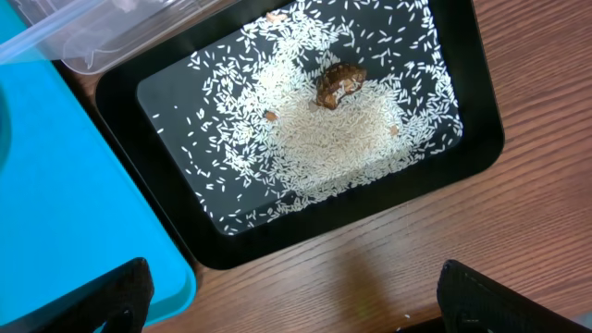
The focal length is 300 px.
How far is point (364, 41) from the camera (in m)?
0.240
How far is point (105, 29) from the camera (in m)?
0.204
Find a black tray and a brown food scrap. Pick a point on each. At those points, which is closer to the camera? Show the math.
Black tray: at (223, 251), depth ≈ 28.8 cm
Brown food scrap: at (344, 75), depth ≈ 23.0 cm
Depths: 23.0 < 28.8
Closer to the camera: brown food scrap
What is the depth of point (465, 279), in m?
0.080
